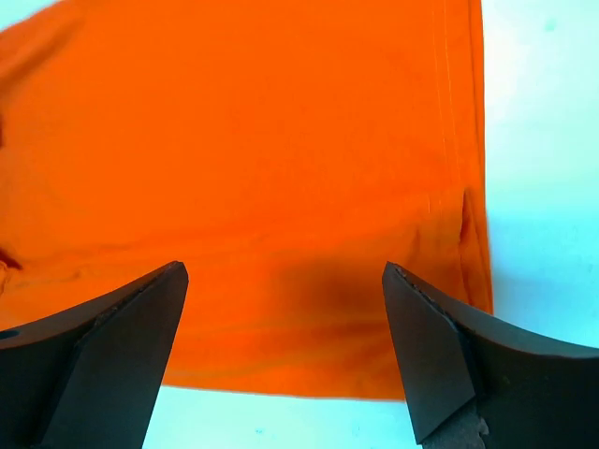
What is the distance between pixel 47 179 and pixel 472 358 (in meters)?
0.350

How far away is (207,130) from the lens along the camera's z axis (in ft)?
0.830

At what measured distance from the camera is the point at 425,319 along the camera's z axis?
10.1cm

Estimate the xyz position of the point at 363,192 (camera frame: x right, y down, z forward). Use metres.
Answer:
(0.039, -0.023, 0.225)

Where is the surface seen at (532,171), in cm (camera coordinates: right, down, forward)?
(12.4, -3.1, 19.3)

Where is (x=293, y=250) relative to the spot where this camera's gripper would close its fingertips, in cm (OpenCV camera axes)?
(0.2, -0.3, 9.7)

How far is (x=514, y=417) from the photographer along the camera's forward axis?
6.3 cm

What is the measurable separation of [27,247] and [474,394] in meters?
0.383

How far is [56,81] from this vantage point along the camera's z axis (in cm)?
28.9

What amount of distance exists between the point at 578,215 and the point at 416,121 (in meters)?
0.098

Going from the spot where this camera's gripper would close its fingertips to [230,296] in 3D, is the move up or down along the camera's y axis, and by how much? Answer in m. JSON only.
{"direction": "down", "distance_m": 0.032}

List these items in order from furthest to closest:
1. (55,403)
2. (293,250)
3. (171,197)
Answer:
(171,197) → (293,250) → (55,403)

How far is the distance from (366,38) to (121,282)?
0.258m

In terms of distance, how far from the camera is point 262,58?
0.758 ft

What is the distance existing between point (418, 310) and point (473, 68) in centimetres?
15.2

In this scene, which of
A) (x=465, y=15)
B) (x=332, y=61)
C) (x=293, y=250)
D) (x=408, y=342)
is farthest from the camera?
(x=293, y=250)

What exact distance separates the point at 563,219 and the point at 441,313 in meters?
0.147

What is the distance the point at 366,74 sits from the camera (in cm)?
21.2

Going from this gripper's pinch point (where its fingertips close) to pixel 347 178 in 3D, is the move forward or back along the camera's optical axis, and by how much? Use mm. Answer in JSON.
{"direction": "forward", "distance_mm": 77}

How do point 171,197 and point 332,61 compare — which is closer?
point 332,61

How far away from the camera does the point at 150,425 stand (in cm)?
32.8

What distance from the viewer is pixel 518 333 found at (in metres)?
0.079

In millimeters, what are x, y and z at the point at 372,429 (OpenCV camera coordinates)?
(50, 139, 253)

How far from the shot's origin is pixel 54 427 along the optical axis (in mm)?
72

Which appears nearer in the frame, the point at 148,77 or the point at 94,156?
the point at 148,77

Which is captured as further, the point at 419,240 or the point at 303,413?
the point at 303,413

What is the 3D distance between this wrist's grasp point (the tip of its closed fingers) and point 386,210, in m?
0.097
